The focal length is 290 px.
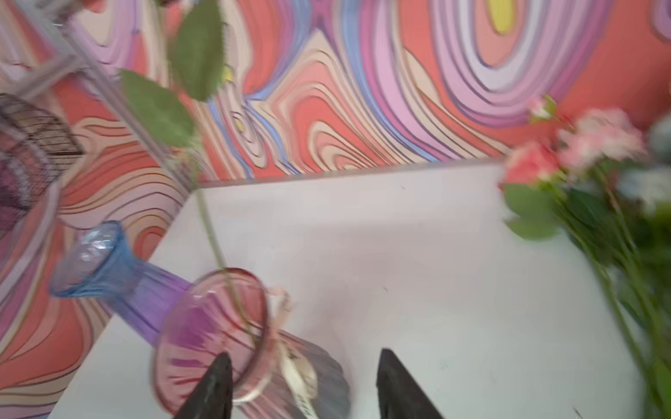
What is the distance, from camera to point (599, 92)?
0.434 m

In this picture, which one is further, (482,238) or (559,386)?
(482,238)

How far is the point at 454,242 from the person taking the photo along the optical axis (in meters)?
0.434

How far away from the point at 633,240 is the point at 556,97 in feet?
0.667

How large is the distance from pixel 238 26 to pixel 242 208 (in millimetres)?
342

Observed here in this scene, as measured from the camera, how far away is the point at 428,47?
0.438 metres

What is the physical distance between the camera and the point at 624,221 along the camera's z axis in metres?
0.358

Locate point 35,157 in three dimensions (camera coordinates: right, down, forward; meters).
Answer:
(-0.568, -0.092, 0.478)

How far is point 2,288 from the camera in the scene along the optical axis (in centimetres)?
44.8

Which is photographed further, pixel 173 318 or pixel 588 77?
pixel 588 77

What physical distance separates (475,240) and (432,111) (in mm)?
212

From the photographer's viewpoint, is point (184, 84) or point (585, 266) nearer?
point (184, 84)

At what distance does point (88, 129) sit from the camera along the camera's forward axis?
1.866 ft

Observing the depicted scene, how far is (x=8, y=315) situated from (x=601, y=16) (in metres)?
0.982

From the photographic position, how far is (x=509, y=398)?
31.5 cm

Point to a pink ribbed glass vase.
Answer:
(211,346)

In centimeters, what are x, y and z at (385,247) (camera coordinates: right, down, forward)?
(7.3, 5.5, 46.2)

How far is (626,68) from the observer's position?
0.408 metres
